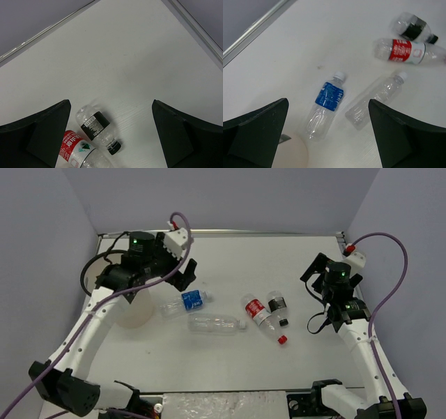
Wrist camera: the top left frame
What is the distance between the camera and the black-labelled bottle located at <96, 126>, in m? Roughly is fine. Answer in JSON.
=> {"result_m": 0.32}
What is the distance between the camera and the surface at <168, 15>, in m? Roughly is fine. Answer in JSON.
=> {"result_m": 0.40}
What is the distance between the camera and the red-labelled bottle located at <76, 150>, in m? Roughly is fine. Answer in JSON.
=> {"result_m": 0.32}
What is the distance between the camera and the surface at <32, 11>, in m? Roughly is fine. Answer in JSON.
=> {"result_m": 0.46}
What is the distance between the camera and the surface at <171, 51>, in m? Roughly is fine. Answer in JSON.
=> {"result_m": 0.37}
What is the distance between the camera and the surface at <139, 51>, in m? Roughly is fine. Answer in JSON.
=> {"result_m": 0.39}
